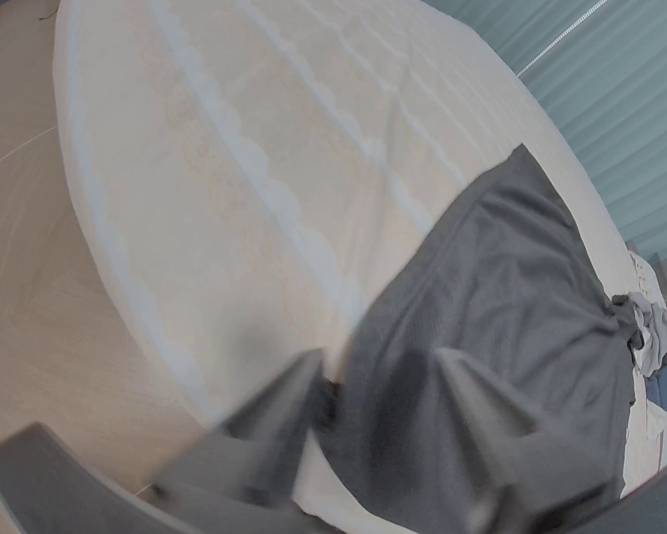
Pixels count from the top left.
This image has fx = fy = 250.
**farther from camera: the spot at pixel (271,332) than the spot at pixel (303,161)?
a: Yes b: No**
b

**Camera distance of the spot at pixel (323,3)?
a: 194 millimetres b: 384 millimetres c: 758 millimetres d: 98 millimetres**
a

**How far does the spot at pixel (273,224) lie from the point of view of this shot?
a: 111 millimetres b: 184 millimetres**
a

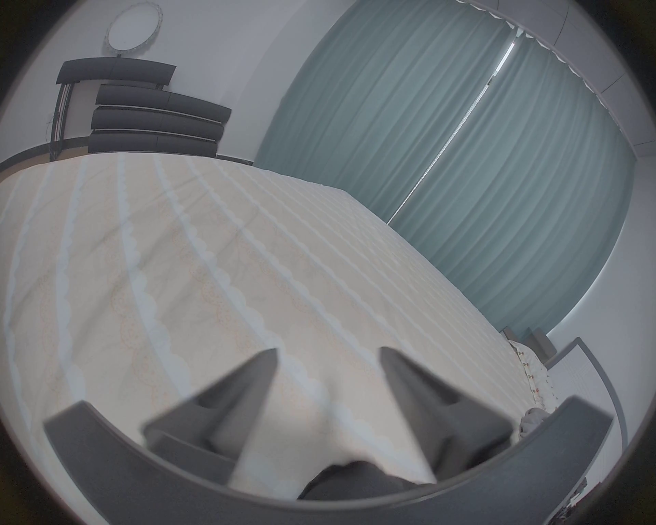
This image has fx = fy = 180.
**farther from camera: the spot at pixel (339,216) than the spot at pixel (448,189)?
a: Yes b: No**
b

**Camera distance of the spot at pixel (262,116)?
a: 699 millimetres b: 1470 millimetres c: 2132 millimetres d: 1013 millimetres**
b

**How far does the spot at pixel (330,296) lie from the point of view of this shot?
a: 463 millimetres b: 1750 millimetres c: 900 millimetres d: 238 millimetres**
d

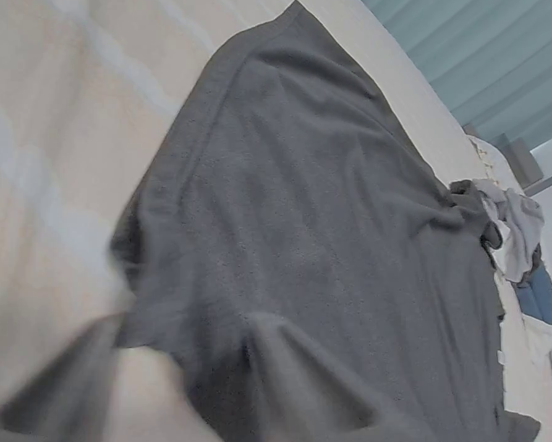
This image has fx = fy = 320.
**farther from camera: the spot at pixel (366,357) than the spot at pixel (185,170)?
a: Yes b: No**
a

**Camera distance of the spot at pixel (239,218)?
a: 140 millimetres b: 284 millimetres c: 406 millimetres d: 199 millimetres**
a

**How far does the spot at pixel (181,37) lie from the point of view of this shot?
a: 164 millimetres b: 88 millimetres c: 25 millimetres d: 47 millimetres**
a

